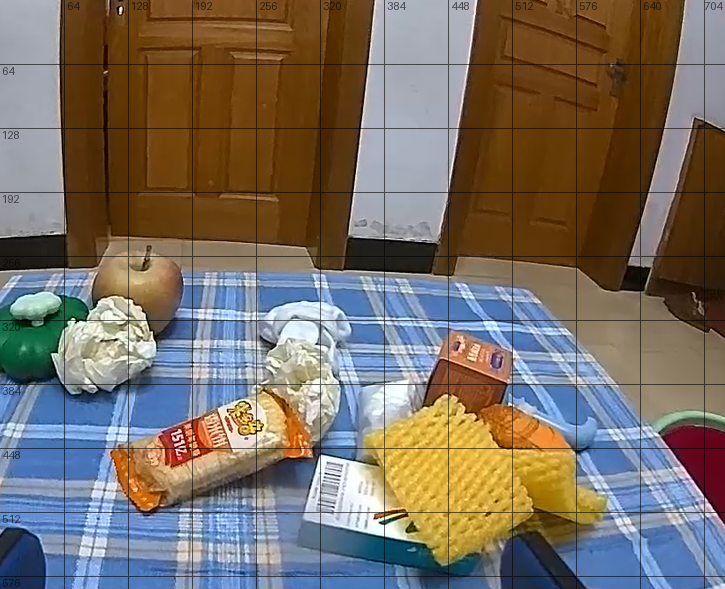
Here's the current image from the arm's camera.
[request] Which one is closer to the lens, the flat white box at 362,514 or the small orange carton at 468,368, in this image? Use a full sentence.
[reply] Of the flat white box at 362,514 and the small orange carton at 468,368, nearest the camera position is the flat white box.
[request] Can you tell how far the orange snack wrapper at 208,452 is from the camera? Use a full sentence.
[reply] In camera coordinates, the orange snack wrapper at 208,452 has a depth of 255 millimetres.
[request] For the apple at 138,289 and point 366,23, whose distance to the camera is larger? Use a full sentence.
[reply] Given the apple at 138,289 and point 366,23, the farther one from the lens is point 366,23.
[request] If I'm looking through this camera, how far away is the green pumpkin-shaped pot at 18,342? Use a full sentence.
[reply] The green pumpkin-shaped pot at 18,342 lies at roughly 315 millimetres from the camera.
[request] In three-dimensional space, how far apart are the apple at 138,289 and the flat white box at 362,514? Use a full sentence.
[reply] The distance of the apple at 138,289 from the flat white box at 362,514 is about 228 millimetres.
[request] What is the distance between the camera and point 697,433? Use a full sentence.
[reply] Measured from the camera, point 697,433 is 448 millimetres away.
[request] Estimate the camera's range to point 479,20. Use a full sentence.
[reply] The distance from the camera to point 479,20 comes out to 1707 millimetres.
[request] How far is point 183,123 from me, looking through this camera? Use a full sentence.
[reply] Point 183,123 appears at a camera distance of 1869 millimetres.
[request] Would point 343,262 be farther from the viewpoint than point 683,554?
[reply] Yes
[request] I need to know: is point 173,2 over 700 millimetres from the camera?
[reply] Yes
